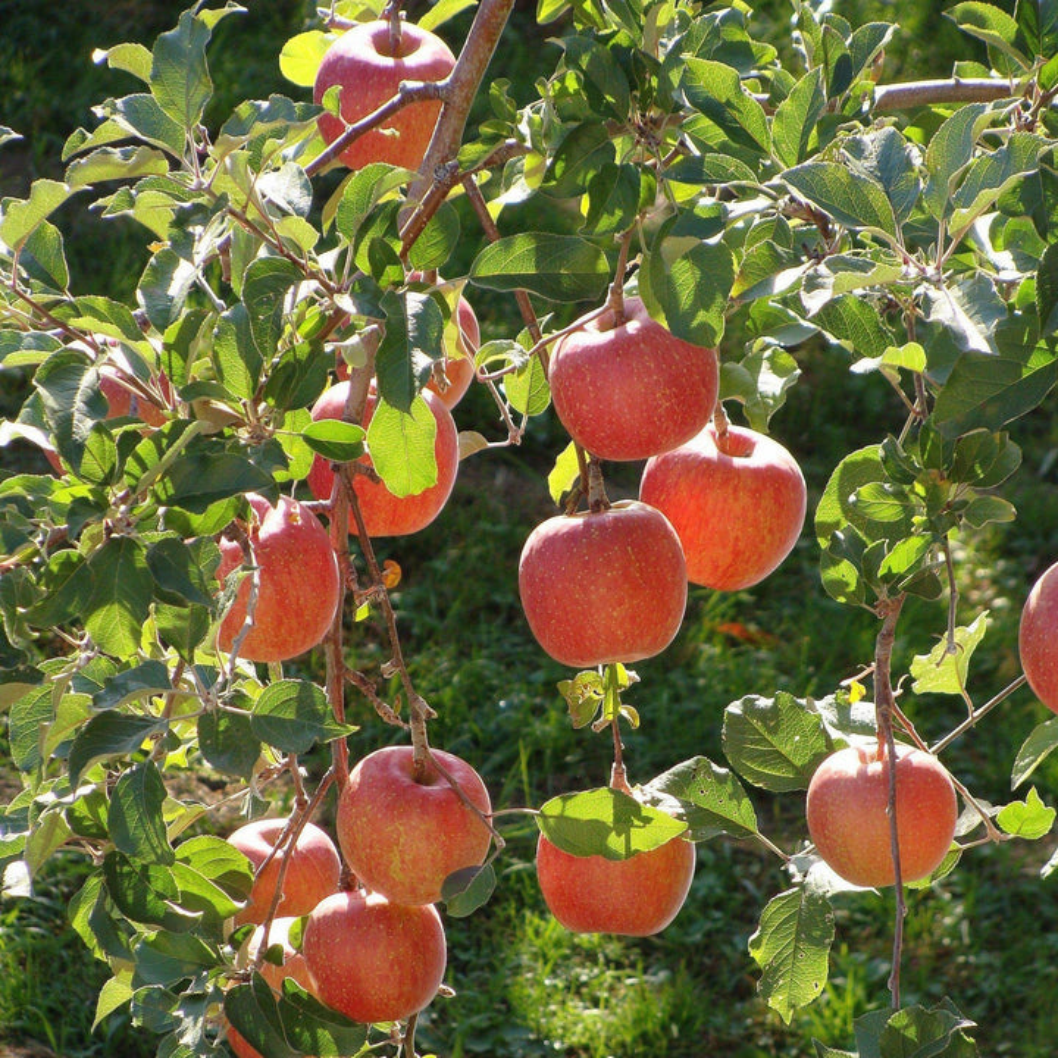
Quick check: the ripe red apple at column 631, row 385 wider than 10 centimetres? no
Looking at the picture, what's the actual width of the red apple at column 729, row 504? (Unit: cm) approximately 8.6 centimetres
Guess the length of the green leaf at column 606, row 825. (Unit: cm) approximately 7.4 centimetres
How far do you reckon the green leaf at column 606, row 825 is from the ripe red apple at column 631, row 385? (Unit: cm) approximately 22.2 centimetres
